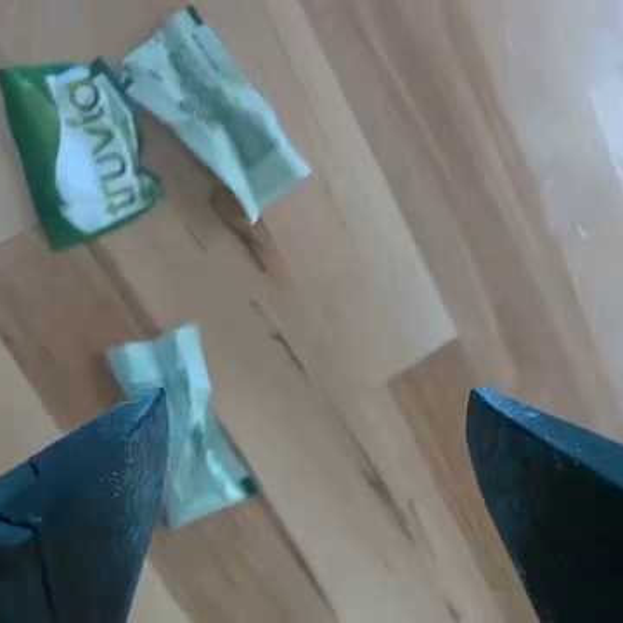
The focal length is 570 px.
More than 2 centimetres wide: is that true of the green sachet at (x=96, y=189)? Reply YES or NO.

YES

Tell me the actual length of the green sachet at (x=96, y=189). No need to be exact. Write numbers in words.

Five centimetres

